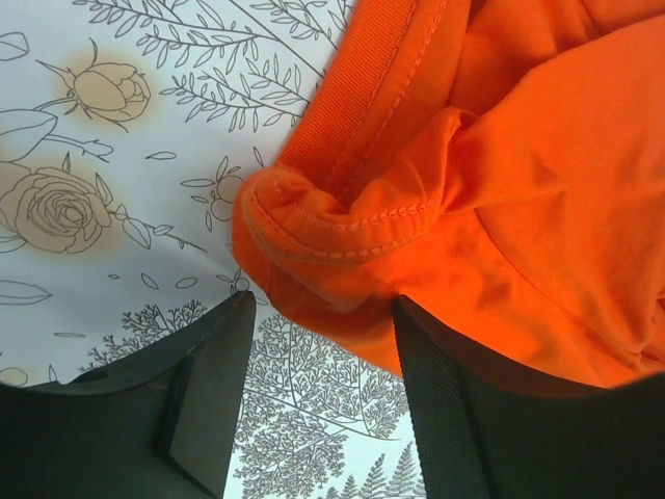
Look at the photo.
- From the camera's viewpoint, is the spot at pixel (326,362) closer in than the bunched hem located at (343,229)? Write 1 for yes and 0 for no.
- 0
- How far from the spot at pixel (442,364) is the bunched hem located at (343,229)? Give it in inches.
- 1.5 inches
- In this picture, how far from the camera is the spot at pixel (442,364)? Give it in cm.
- 8.7 centimeters
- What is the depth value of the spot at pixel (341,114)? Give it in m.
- 0.136 meters
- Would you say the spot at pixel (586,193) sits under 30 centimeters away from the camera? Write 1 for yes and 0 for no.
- 1
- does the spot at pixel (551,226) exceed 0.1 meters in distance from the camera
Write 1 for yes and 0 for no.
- 1
